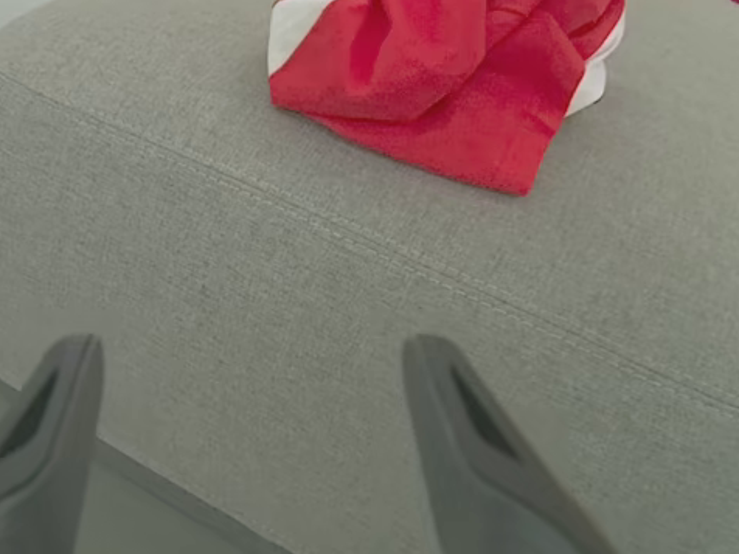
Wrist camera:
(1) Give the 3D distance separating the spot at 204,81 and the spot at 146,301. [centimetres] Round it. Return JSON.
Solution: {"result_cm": 12}
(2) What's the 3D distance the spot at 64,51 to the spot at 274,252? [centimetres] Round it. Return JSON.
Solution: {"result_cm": 18}
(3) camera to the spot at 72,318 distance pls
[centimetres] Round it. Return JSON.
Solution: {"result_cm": 43}
